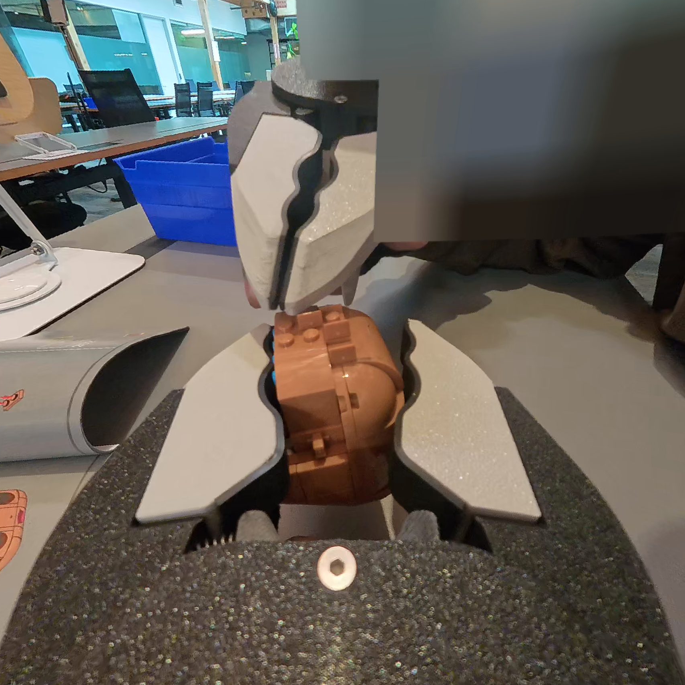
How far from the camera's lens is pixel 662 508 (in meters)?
0.169

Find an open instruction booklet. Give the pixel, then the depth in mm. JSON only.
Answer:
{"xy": [18, 401], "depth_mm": 167}

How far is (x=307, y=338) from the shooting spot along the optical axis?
3.99 inches

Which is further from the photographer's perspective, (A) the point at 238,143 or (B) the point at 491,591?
(A) the point at 238,143

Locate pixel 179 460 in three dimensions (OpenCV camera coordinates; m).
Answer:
(-0.036, 0.026, 0.070)

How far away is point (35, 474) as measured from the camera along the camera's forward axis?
0.573 ft

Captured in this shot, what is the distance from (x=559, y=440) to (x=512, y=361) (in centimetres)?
7.4

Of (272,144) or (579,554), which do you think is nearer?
(579,554)

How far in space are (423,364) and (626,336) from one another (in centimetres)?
28.7

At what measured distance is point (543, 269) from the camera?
37.3cm

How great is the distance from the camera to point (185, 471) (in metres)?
0.068

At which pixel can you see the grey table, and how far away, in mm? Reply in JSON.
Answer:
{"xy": [559, 380], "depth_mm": 243}

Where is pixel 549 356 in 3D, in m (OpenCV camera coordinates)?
(0.167, 0.012, 0.264)

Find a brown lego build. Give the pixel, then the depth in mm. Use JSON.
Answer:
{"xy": [338, 405], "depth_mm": 90}

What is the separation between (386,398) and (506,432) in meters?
0.032

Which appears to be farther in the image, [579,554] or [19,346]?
[19,346]

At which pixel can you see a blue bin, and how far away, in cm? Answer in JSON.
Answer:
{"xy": [180, 189], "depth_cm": 39.7}

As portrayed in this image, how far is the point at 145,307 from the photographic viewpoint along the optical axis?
32.6 centimetres

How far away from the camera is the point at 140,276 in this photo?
0.378m

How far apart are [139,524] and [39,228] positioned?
89.93 inches

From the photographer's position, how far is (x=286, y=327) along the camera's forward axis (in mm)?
108
